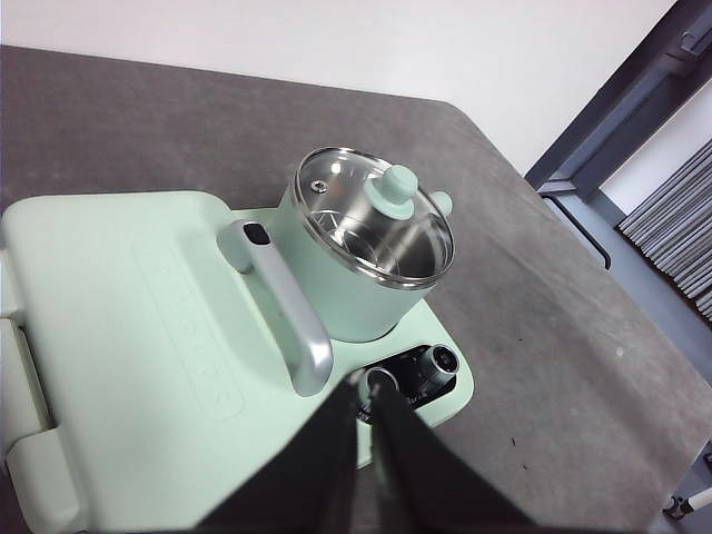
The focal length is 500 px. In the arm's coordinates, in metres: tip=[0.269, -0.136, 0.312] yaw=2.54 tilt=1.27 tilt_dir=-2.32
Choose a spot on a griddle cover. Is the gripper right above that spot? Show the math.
Griddle cover: pixel (135, 356)
Where the gripper would land: below the image
Offset right in the image: about -0.070 m
Offset up in the image: about 0.127 m
Image right, in the arm's axes = (cos(yaw), sin(yaw)) = (cos(2.54), sin(2.54)) = (-0.824, 0.566)
Image up, in the arm's axes = (-sin(yaw), cos(yaw)) = (-0.566, -0.824)
Move = offset right * image right + offset up * image up = -0.070 * (-0.824, 0.566) + 0.127 * (-0.566, -0.824) = (-0.014, -0.144) m
Target = tip + move = (0.269, -0.136) + (-0.014, -0.144) = (0.255, -0.280) m
Length of the move = sqrt((-0.014)^2 + (-0.144)^2) = 0.145 m
Lined up (within 0.02 m)? 0.145 >= 0.02, so no
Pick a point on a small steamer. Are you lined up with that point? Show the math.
Small steamer: pixel (346, 306)
Where the gripper would land: below the image
Offset right in the image: about 0.063 m
Offset up in the image: about 0.217 m
Image right, in the arm's axes = (cos(yaw), sin(yaw)) = (cos(2.54), sin(2.54)) = (-0.824, 0.566)
Image up, in the arm's axes = (-sin(yaw), cos(yaw)) = (-0.566, -0.824)
Move = offset right * image right + offset up * image up = 0.063 * (-0.824, 0.566) + 0.217 * (-0.566, -0.824) = (-0.175, -0.143) m
Target = tip + move = (0.269, -0.136) + (-0.175, -0.143) = (0.094, -0.279) m
Length of the move = sqrt((-0.175)^2 + (-0.143)^2) = 0.226 m
Lined up (within 0.02 m)? 0.226 >= 0.02, so no
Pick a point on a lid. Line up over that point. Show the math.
Lid: pixel (375, 218)
Where the gripper would land: below the image
Offset right in the image: about 0.069 m
Offset up in the image: about 0.284 m
Image right, in the arm's axes = (cos(yaw), sin(yaw)) = (cos(2.54), sin(2.54)) = (-0.824, 0.566)
Image up, in the arm's axes = (-sin(yaw), cos(yaw)) = (-0.566, -0.824)
Move = offset right * image right + offset up * image up = 0.069 * (-0.824, 0.566) + 0.284 * (-0.566, -0.824) = (-0.218, -0.195) m
Target = tip + move = (0.269, -0.136) + (-0.218, -0.195) = (0.051, -0.331) m
Length of the move = sqrt((-0.218)^2 + (-0.195)^2) = 0.292 m
Lined up to begin with (within 0.02 m)? 0.292 >= 0.02, so no
